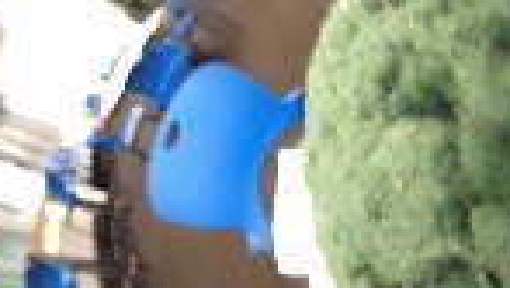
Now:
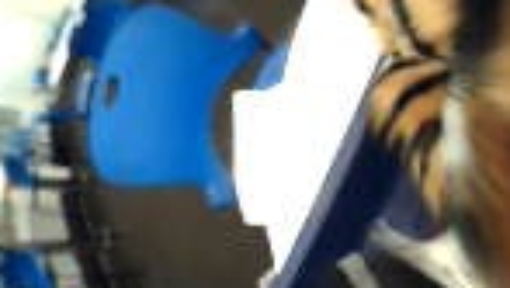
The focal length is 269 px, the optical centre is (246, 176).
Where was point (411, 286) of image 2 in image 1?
moved
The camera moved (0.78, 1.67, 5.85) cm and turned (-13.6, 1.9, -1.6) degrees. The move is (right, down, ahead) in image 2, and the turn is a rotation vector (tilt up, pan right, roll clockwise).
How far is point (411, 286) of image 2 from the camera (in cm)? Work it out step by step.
Same point in image 1: it moved, so can't triangulate
Estimated depth ≈ 21.4 cm
